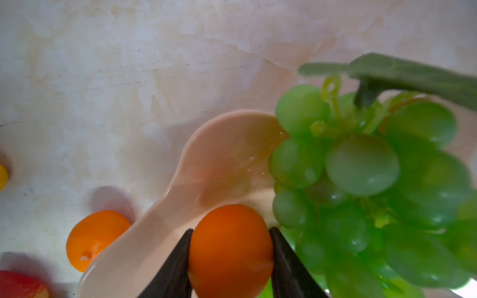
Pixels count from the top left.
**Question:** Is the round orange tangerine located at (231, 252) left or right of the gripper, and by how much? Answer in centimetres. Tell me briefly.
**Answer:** Should be 0.1 cm left.

